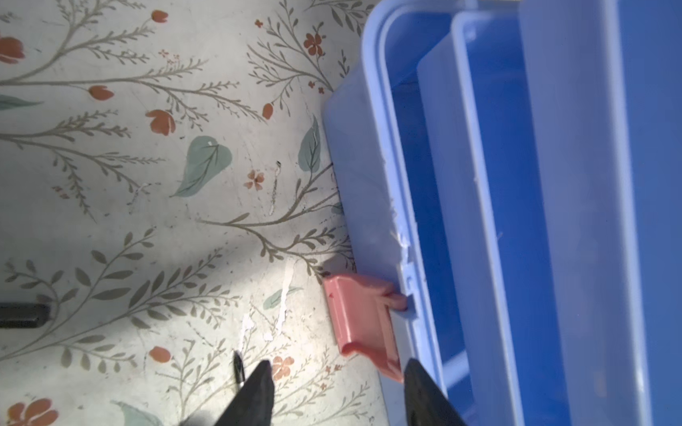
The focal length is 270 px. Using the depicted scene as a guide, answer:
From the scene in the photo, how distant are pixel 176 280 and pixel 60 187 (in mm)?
58

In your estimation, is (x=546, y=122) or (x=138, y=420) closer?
(x=546, y=122)

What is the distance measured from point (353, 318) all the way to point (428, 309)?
0.059m

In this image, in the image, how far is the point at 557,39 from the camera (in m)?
0.079

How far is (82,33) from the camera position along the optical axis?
117 mm

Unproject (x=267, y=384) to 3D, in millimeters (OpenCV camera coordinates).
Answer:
(-24, 52, 85)

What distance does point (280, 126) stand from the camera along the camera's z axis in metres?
0.157

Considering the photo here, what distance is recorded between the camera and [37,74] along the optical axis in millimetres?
111

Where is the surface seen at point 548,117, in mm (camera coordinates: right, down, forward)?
(64, -28, 86)

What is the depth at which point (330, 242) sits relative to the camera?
0.171 meters

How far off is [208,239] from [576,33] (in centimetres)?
15.7

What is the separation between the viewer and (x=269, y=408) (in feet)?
0.286

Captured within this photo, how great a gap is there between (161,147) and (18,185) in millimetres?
53

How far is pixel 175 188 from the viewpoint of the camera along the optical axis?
132 millimetres

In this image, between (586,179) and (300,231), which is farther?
(300,231)

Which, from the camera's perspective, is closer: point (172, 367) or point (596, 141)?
point (596, 141)

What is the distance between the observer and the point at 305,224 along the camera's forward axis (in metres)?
0.163

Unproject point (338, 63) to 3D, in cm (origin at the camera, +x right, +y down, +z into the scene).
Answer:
(-0.2, -8.9, 17.6)

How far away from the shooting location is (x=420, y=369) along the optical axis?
0.086 metres

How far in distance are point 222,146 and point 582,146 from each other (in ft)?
0.483

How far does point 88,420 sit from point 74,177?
10.0 cm
